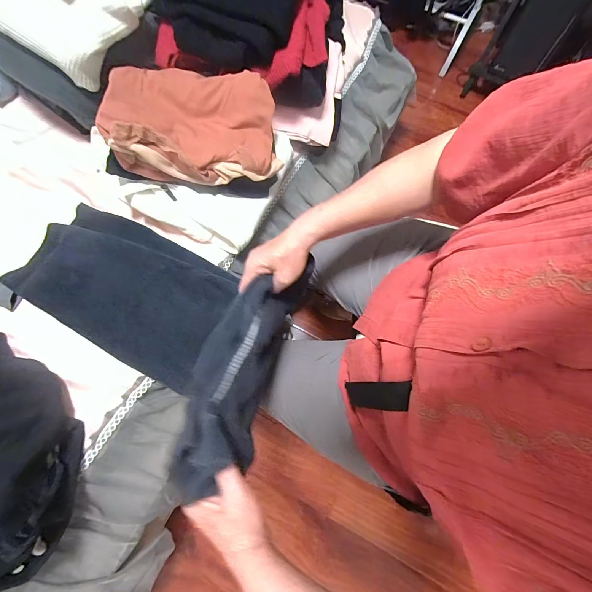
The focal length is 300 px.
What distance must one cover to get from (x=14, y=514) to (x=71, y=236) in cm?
43.9

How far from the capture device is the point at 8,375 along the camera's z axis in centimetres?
48.3

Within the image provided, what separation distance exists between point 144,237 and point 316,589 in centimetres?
57.9

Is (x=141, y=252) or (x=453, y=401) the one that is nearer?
(x=453, y=401)

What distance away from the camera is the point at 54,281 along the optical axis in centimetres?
54.5

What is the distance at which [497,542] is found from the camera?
0.599ft

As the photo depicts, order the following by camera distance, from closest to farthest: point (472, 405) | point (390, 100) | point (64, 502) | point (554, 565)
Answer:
point (554, 565) < point (472, 405) < point (64, 502) < point (390, 100)

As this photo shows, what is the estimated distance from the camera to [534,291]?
0.215m

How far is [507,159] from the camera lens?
27.7cm

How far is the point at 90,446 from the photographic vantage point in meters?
0.501

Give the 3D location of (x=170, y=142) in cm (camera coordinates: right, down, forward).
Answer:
(-20.5, -25.0, 49.0)

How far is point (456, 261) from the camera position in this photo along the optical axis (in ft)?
0.878

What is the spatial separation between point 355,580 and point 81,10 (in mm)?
1395

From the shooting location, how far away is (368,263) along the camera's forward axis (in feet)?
1.698

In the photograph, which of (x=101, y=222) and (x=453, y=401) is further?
(x=101, y=222)

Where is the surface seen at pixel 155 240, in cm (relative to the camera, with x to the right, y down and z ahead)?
(-27.2, -10.8, 58.0)

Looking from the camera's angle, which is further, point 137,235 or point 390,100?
point 390,100

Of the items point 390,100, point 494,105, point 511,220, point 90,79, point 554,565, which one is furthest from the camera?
point 390,100

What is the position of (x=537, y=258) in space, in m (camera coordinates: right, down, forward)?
(0.174, -0.027, 0.216)

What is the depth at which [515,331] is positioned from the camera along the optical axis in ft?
0.710

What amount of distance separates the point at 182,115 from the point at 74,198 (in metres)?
0.294

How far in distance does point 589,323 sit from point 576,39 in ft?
5.400

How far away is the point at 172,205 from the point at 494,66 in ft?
4.892
